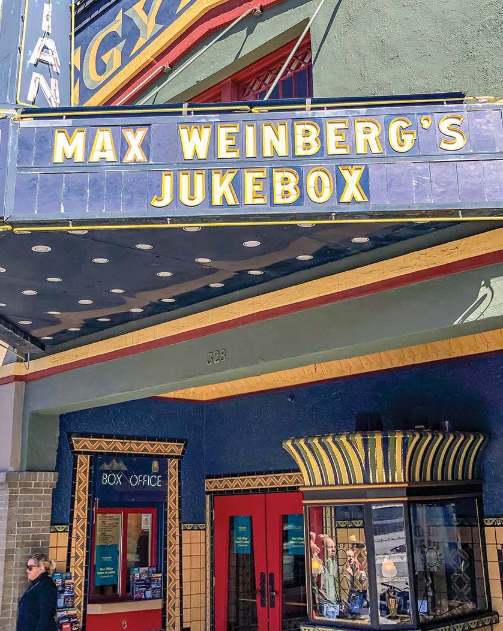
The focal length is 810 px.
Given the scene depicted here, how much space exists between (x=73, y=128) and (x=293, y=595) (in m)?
7.43

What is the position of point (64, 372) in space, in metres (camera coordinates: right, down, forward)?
(-2.35, 0.71, 10.20)

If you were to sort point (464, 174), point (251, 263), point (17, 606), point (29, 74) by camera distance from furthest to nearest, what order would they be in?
point (17, 606), point (29, 74), point (251, 263), point (464, 174)

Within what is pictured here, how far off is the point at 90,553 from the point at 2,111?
6.91m

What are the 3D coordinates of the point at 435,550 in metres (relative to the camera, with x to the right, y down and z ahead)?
(1.85, 2.36, 8.41)

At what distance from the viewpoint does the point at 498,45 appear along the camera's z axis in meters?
6.32

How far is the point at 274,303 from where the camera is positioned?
7.45 m

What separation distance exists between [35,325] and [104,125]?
13.1ft

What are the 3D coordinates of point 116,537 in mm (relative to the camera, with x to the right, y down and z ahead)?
(-1875, 3074, 11465)

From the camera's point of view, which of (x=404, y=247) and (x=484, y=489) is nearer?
(x=404, y=247)

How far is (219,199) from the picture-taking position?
5696 mm

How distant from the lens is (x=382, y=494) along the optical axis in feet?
27.2

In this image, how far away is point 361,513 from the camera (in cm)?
845

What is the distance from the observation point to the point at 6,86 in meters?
8.43

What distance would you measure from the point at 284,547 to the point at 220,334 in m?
4.41

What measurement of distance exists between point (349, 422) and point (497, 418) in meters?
2.04

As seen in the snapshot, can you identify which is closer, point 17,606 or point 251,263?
point 251,263

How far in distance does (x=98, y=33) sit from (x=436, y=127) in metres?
6.89

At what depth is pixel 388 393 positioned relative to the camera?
10.0 meters

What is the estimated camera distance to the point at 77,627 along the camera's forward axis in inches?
419

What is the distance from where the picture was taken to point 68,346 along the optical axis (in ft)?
32.9

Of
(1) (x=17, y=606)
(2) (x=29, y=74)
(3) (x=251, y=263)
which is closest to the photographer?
(3) (x=251, y=263)

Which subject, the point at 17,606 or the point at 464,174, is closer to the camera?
the point at 464,174
